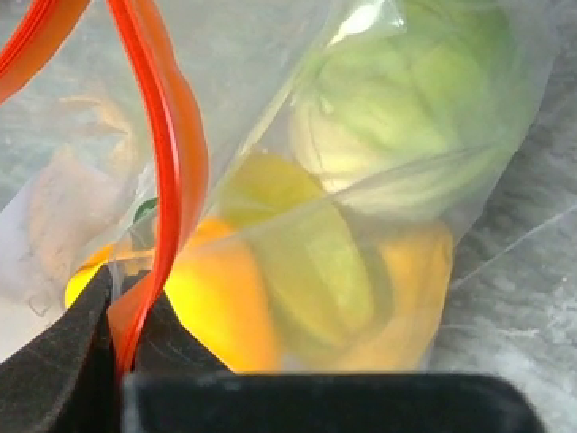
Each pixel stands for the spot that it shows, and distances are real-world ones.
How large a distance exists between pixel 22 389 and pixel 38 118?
1.260 feet

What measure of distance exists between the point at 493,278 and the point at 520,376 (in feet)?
0.160

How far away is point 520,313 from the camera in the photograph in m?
0.358

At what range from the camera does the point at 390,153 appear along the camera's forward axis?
0.271m

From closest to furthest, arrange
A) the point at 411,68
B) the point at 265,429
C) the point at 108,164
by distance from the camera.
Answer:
the point at 265,429 → the point at 411,68 → the point at 108,164

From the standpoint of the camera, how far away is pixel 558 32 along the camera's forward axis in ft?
1.117

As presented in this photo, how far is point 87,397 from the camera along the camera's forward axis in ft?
0.272

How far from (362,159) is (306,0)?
0.133 m

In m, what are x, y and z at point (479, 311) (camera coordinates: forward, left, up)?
(0.363, -0.091, -0.046)

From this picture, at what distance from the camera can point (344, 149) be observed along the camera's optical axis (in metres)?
0.269

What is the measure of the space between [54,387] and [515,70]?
0.278 m

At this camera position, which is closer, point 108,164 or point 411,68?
point 411,68

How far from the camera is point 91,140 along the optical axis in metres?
0.418

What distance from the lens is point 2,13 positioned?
43.0 cm

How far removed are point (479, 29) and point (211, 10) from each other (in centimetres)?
15.1

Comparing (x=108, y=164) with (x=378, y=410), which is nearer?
(x=378, y=410)

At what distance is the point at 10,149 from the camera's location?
439 mm

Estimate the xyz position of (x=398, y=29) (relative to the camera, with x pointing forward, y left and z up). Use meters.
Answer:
(0.277, -0.041, 0.072)

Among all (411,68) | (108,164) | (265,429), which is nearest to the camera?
(265,429)

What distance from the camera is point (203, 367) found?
0.291 feet

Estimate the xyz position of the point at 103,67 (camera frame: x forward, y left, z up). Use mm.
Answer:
(410, 114, 92)

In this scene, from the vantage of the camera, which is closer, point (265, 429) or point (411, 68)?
point (265, 429)
